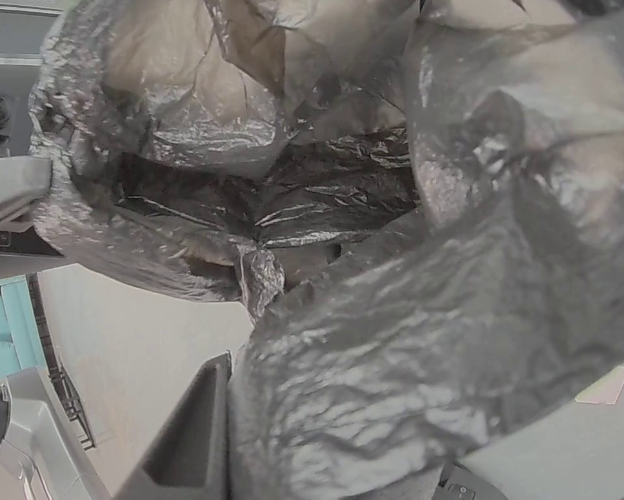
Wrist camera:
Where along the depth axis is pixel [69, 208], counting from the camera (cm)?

~8 cm.

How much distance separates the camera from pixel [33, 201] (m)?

~0.08 m.

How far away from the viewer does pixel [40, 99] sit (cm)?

~8 cm.

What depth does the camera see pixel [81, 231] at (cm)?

~9 cm.

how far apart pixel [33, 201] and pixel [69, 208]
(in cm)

~2 cm.

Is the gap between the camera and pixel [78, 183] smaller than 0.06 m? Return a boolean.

False

